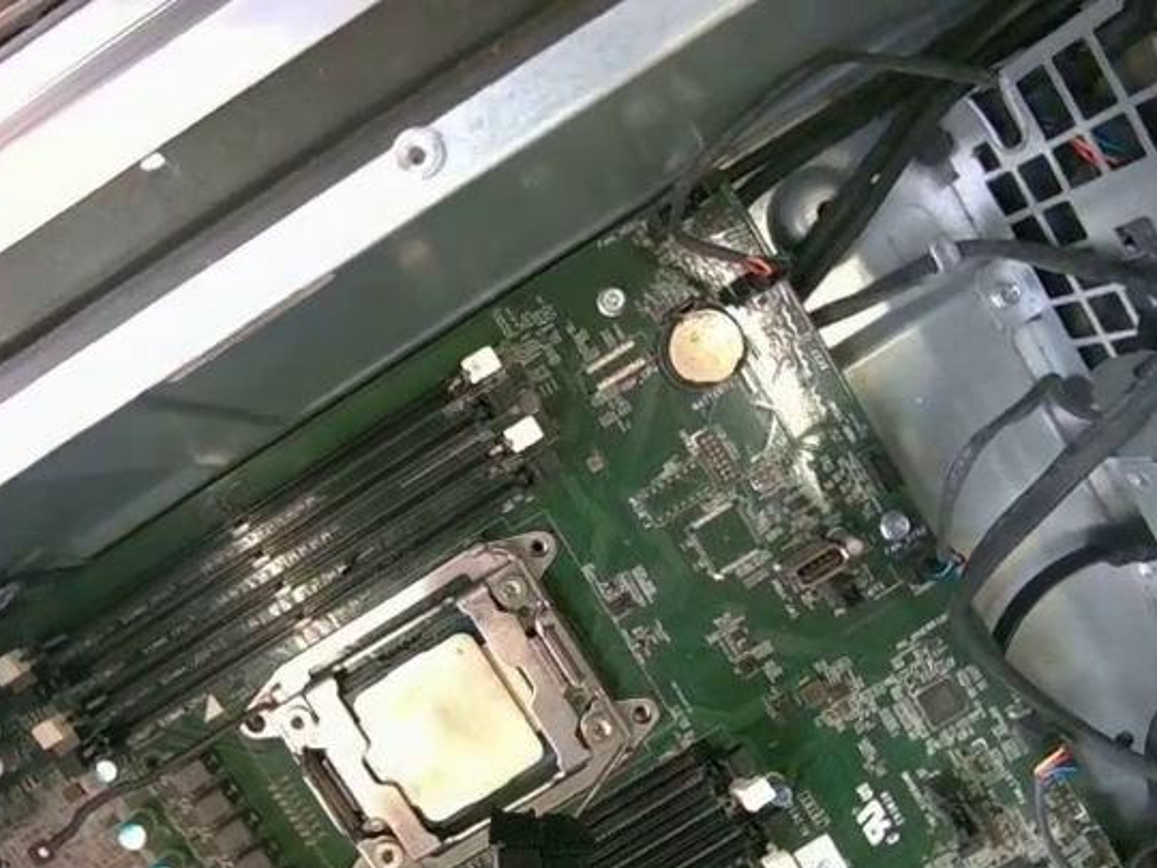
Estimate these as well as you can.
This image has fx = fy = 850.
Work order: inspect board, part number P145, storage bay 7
[request] Grasp planning: width of the cpu at 442,727?
[reply] 4.4 centimetres
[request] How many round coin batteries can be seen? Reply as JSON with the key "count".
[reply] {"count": 1}
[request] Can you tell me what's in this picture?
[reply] It shows the inside of a metal computer case, with a green motherboard carrying a processor, memory slots and a coin battery, and dark cables running along the right side.
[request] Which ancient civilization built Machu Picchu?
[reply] Machu Picchu was built by the Inca.
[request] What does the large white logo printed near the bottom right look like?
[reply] A backwards UR
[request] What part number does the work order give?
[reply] The part number is P145.
